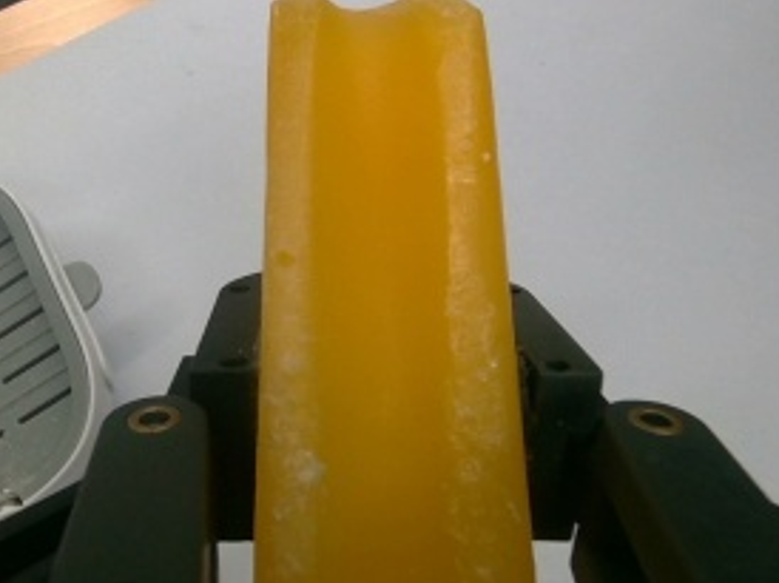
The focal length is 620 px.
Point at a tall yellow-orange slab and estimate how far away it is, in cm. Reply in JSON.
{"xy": [393, 567], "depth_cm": 6.9}
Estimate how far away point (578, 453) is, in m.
0.08
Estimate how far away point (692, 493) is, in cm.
6.3
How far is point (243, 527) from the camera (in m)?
0.08
